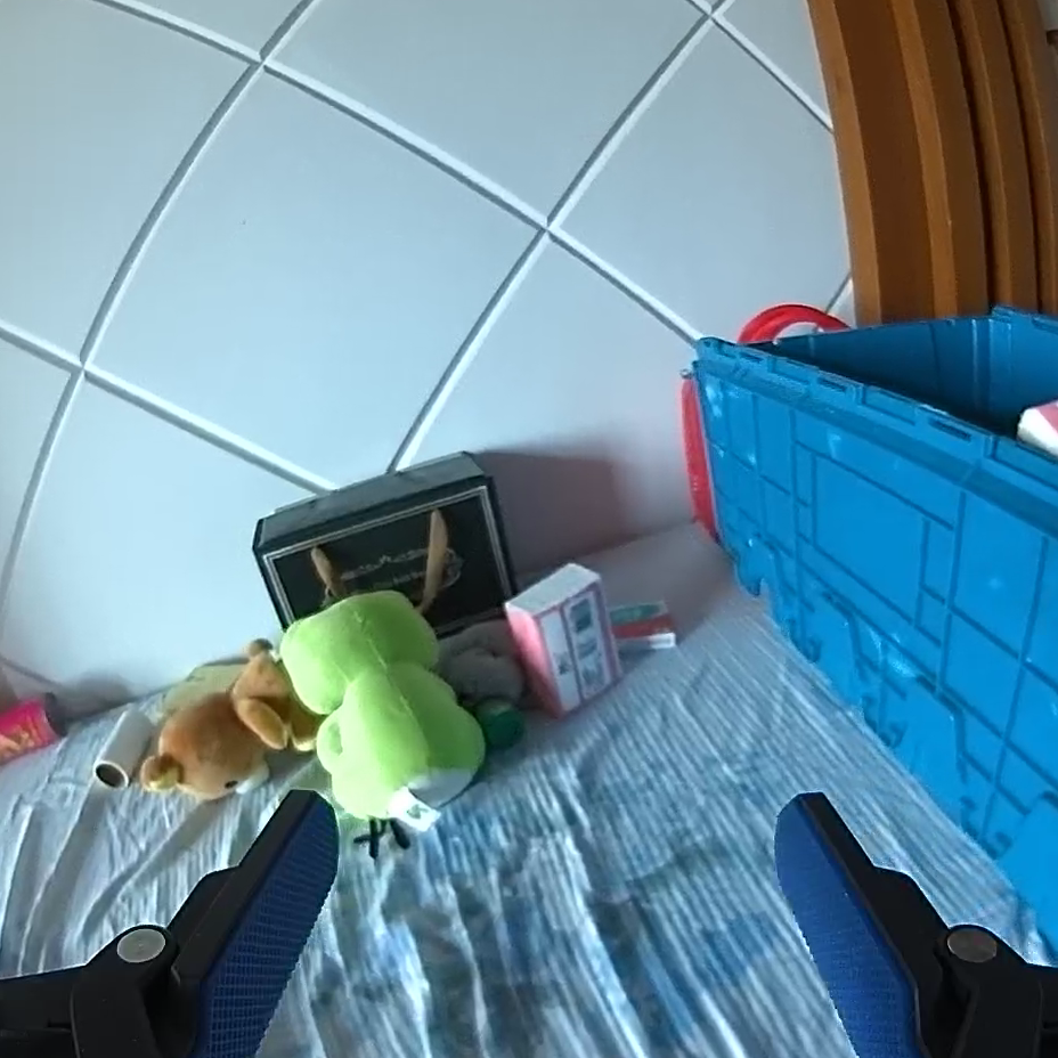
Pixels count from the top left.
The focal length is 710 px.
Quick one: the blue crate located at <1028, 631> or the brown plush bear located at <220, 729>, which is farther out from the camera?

the brown plush bear

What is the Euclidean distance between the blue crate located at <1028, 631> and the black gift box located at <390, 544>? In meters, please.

around 0.637 meters

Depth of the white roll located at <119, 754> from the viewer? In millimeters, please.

around 671 millimeters

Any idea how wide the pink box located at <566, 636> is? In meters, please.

around 0.092 meters

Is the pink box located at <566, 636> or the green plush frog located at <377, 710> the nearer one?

the green plush frog

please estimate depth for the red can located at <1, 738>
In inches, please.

around 28.4 inches

